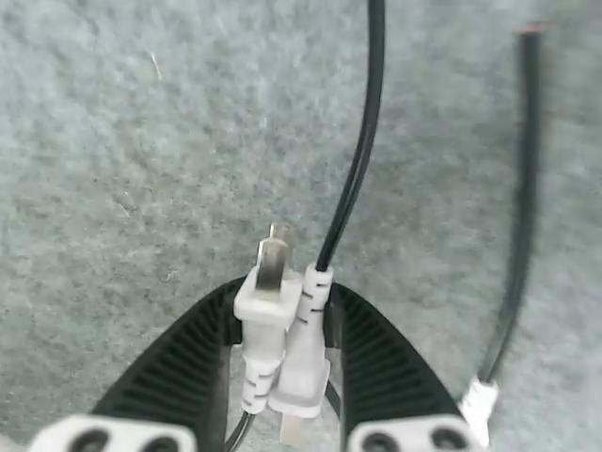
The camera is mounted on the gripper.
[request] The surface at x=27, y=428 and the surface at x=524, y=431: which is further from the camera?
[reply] the surface at x=27, y=428
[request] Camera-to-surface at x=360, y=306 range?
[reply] 11.7 cm
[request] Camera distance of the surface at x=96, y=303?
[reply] 16.4 cm
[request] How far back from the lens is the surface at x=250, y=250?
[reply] 14.5 cm
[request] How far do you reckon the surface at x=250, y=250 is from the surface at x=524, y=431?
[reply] 14.0 cm
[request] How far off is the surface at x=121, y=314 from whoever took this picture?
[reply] 16.5 cm
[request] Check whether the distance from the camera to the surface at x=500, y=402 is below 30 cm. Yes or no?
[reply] yes
